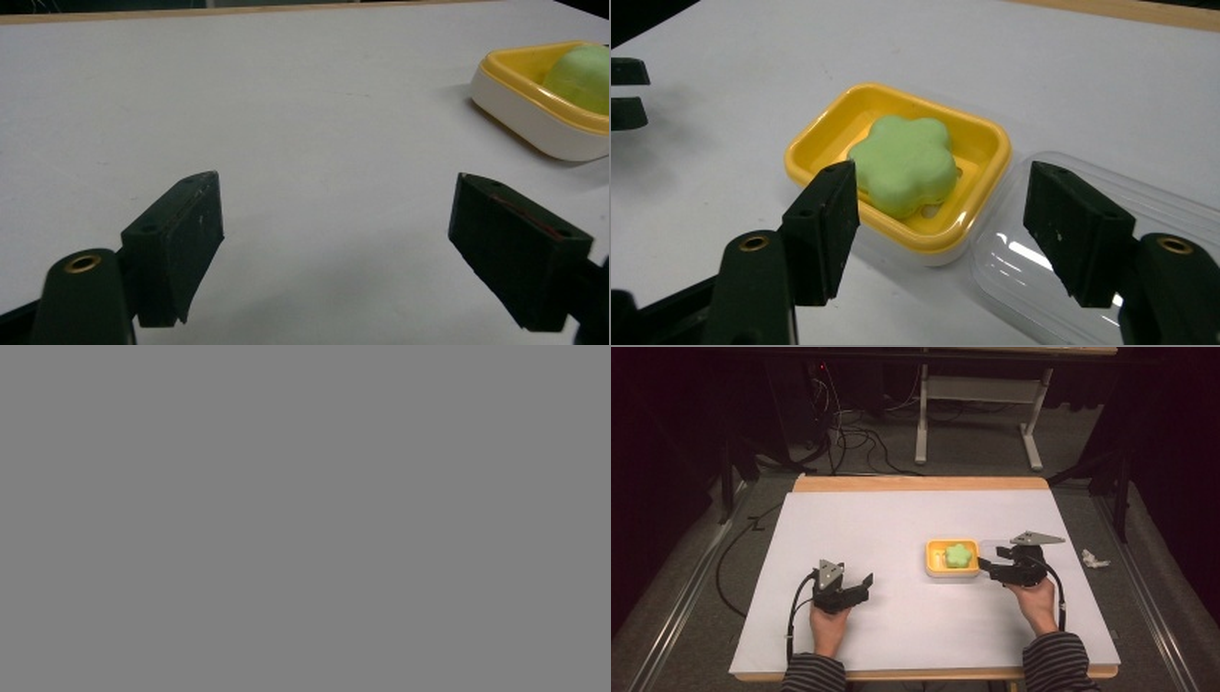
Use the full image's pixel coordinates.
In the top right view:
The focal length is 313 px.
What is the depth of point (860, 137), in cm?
23.8
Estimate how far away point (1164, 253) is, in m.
0.06
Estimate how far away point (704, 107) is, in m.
0.31
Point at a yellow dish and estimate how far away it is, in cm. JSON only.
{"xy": [827, 130], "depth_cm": 22.3}
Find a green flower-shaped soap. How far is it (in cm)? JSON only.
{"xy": [903, 164], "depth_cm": 17.1}
